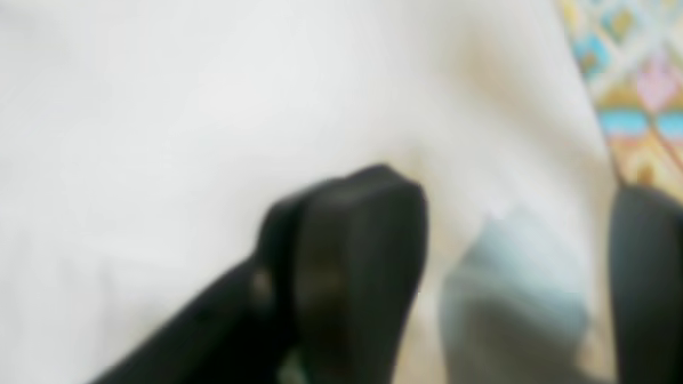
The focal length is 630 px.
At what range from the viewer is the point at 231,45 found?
0.188m

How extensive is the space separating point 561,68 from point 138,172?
12.2 centimetres

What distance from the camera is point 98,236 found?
20.4 cm

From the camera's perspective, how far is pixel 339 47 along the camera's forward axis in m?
0.175

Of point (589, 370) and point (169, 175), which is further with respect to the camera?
point (169, 175)

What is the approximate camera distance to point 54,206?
8.30 inches

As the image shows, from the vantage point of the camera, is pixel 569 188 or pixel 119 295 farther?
pixel 119 295

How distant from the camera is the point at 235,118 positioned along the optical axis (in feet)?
0.612

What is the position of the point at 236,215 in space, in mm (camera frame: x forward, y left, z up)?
(185, 27, -7)

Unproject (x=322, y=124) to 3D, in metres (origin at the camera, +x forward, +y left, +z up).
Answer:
(0.175, 0.004, 0.018)

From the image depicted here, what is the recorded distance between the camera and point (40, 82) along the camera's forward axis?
8.47 inches

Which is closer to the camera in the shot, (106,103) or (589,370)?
(589,370)

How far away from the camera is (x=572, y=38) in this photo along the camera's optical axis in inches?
5.84

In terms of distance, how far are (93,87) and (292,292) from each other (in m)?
0.140

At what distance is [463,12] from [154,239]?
107 mm

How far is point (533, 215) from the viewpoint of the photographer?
150 mm

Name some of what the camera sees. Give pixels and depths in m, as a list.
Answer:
- white cloth [159,82]: 0.198 m

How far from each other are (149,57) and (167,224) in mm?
47
